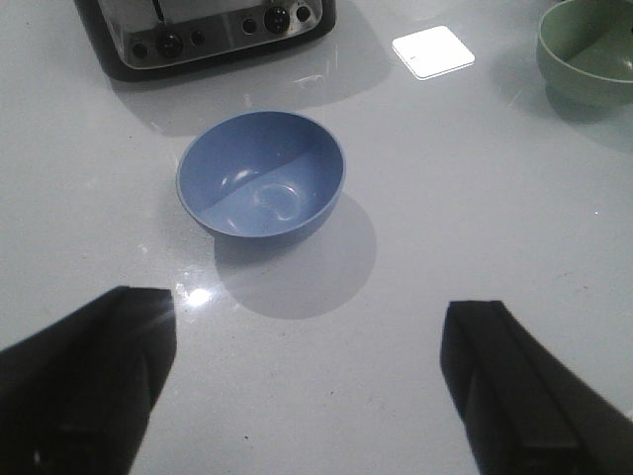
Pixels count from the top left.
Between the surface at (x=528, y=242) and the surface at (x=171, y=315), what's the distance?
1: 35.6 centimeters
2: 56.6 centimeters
1
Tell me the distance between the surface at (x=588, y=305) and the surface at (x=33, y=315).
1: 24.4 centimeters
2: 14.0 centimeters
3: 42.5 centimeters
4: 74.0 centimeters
3
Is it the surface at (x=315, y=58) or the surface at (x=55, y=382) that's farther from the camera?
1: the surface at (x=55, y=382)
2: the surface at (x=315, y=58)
2
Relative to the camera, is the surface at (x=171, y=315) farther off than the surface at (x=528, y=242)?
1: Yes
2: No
2
